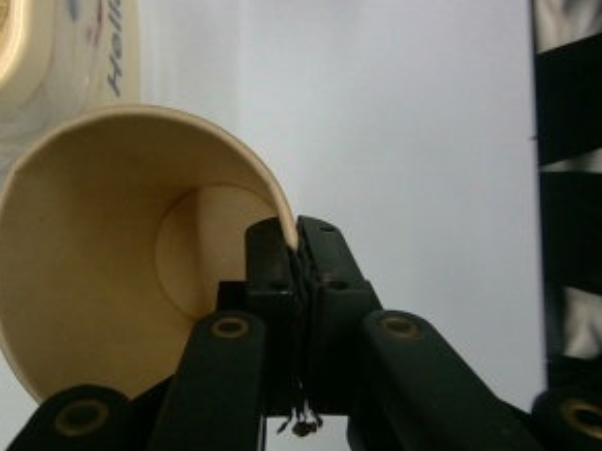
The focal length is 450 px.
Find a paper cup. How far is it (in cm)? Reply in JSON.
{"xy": [108, 274], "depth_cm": 17.0}
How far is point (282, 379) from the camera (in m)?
0.083
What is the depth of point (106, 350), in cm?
15.1
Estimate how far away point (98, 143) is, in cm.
11.9
